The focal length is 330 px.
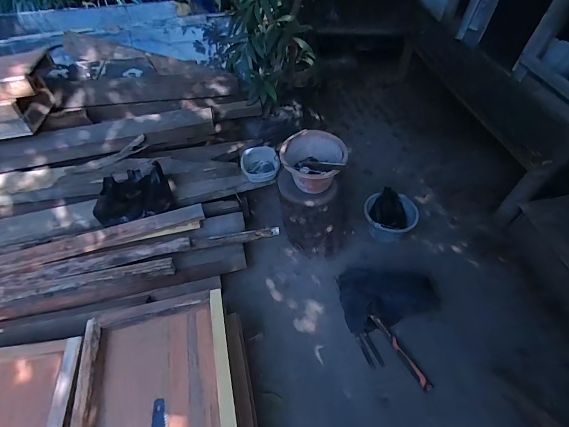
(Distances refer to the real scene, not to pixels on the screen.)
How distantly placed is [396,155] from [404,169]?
141 millimetres

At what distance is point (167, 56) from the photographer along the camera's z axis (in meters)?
1.813

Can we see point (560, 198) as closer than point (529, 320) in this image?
No

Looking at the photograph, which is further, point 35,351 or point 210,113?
point 210,113

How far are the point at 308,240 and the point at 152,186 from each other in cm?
67.7

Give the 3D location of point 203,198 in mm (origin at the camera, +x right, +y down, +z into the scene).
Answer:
(-372, -71, 1516)

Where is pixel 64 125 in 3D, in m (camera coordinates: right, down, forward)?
(-0.958, -0.387, 1.451)

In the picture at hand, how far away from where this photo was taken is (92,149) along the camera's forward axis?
1531 mm

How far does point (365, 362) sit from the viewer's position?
127.4cm

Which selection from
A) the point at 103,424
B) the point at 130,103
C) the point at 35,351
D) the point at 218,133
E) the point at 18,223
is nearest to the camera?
the point at 103,424

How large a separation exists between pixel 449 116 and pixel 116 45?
187.6 cm

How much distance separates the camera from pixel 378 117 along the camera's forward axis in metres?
2.141

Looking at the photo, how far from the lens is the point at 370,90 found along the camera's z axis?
237.1 centimetres

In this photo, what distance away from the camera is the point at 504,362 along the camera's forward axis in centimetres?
123.4

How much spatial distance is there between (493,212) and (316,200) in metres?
0.928

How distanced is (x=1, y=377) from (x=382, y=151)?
200.8 cm

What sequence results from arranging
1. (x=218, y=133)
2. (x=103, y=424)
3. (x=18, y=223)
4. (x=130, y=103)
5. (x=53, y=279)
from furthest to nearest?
1. (x=218, y=133)
2. (x=130, y=103)
3. (x=18, y=223)
4. (x=53, y=279)
5. (x=103, y=424)

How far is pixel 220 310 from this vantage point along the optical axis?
40.27 inches

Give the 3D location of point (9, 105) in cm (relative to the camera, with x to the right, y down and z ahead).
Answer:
(-105.0, -41.6, 127.4)

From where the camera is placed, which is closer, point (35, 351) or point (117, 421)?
point (117, 421)

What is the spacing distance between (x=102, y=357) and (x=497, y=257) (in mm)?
1600

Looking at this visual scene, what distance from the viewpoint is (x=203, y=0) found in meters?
2.200

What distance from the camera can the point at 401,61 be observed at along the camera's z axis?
2.236 metres
